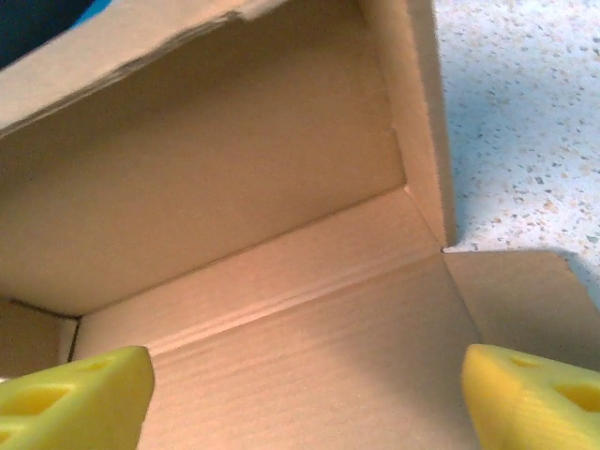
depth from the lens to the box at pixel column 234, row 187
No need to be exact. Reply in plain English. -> The estimated depth of the box at pixel column 234, row 187 from the camera is 196 mm.
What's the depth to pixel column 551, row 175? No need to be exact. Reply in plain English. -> Pixel column 551, row 175 has a depth from the camera of 199 mm.
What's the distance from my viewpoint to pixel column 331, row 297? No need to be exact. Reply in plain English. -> From the viewpoint of this photo, pixel column 331, row 297 is 215 mm away.
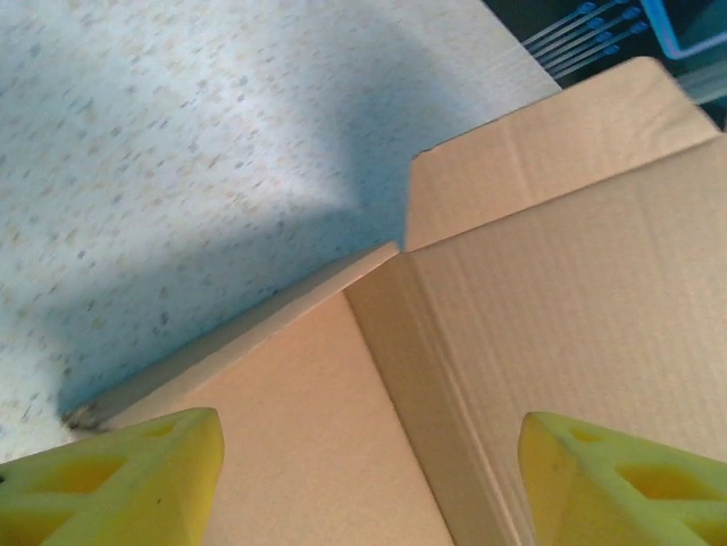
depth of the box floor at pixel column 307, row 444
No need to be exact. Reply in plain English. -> The estimated depth of the box floor at pixel column 307, row 444 from the camera is 236 mm.
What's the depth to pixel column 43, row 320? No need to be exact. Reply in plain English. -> Pixel column 43, row 320 has a depth from the camera of 162 mm.
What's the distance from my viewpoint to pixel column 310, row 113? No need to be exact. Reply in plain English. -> From the viewpoint of this photo, pixel column 310, row 113 is 285 mm away.
